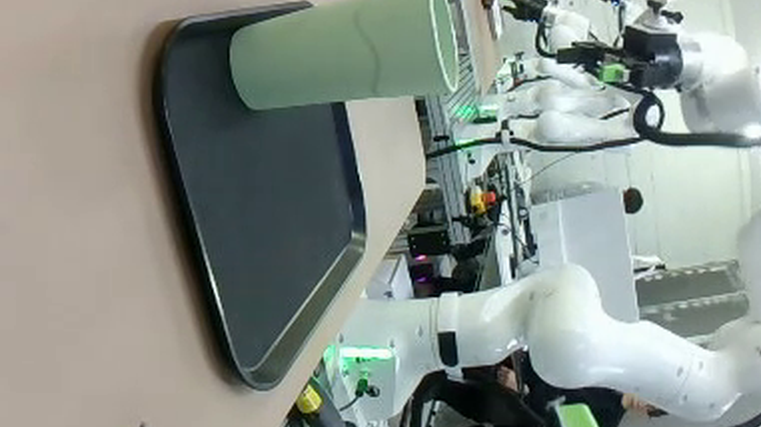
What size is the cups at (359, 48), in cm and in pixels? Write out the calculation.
Physical span ~ 16.8 cm
Edges: (230, 68), (453, 34)
Span in pixels = sqrt((453 - 230)**2 + (68 - 34)**2) = 226 px
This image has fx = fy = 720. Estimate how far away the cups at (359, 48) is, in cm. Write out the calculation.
Depth = focal length * physical span / span in pixels = 720 * 16.8 / 226 = 53.5 cm
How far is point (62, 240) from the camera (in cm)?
33.3
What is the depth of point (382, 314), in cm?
105.2
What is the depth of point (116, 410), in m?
0.351
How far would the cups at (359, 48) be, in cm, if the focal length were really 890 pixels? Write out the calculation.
Depth = focal length * physical span / span in pixels = 890 * 16.8 / 226 = 66.2 cm
